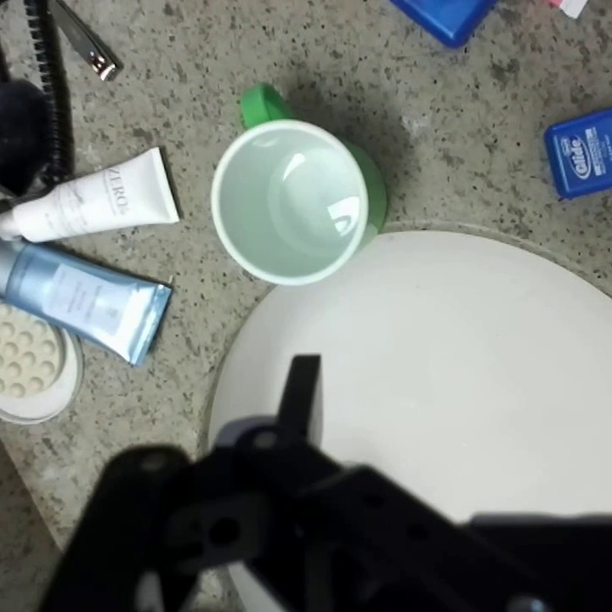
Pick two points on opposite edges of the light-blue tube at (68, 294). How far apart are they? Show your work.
Real size ≈ 4.4 cm
Edges: (55, 324), (84, 261)
Size in the image = √((84 - 55)² + (324 - 261)²) = 69 px
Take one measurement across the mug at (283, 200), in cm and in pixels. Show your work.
Real size ≈ 7.6 cm
Edges: (239, 263), (332, 134)
Size in the image = √((332 - 239)² + (263 - 134)²) = 159 px
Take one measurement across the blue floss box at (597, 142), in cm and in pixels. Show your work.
Real size ≈ 4.0 cm
Edges: (589, 113), (611, 187)
Size in the image = √((611 - 589)² + (187 - 113)²) = 77 px
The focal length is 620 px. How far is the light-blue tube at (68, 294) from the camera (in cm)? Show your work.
Distance from the camera = focal length × real size / size in the image = 620 × 4.4 / 69 = 39.5 cm
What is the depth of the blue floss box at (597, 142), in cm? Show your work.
Distance from the camera = focal length × real size / size in the image = 620 × 4.0 / 77 = 32.2 cm
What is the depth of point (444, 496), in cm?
41.2
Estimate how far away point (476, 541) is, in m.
0.08
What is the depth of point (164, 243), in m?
0.40
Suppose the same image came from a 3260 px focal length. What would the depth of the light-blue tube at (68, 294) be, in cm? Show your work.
Distance from the camera = focal length × real size / size in the image = 3260 × 4.4 / 69 = 207.9 cm
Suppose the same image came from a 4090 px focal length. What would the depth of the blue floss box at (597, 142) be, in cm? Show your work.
Distance from the camera = focal length × real size / size in the image = 4090 × 4.0 / 77 = 212.5 cm
